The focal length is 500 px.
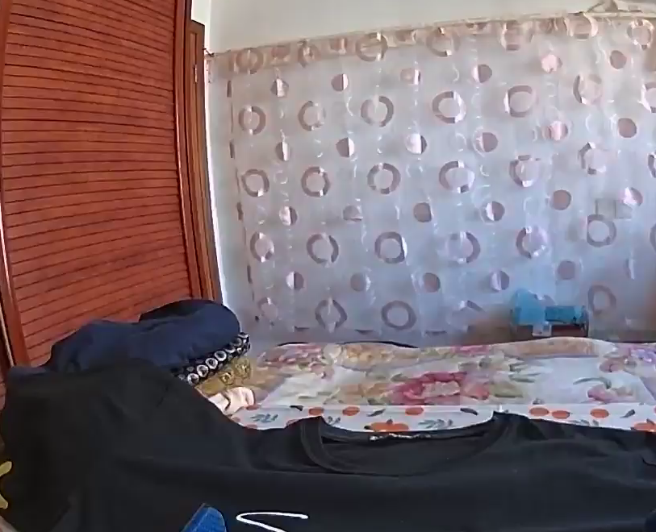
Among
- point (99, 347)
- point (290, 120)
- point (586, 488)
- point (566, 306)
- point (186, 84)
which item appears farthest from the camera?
point (290, 120)

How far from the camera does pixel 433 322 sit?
7.074 feet

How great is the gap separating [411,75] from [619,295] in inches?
50.54

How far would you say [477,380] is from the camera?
1.204 meters

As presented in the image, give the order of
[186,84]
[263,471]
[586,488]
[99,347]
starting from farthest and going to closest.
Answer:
[186,84] > [99,347] > [263,471] > [586,488]

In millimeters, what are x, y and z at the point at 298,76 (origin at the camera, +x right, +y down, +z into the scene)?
(-171, -873, 2196)

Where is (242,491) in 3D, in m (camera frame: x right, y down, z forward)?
(-0.076, 0.176, 0.373)

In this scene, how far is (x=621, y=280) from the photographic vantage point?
70.95 inches

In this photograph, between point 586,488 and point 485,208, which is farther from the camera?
point 485,208

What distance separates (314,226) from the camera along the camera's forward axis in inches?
89.84

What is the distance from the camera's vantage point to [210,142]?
7.813 feet

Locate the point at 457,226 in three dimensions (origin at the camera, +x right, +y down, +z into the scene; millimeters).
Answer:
(538, -175, 2066)

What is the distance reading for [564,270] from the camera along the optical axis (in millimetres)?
1918

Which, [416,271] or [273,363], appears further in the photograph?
[416,271]

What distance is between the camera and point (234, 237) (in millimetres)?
2422

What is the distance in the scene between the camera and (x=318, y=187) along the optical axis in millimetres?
2246

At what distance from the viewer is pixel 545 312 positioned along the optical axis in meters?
1.887

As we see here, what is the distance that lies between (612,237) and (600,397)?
106.4 cm

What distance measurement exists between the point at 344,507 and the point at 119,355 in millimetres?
291

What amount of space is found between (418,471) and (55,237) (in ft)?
3.020

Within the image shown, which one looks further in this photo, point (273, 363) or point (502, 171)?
point (502, 171)

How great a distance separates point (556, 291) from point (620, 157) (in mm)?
637

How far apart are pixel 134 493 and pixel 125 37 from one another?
117.5 centimetres
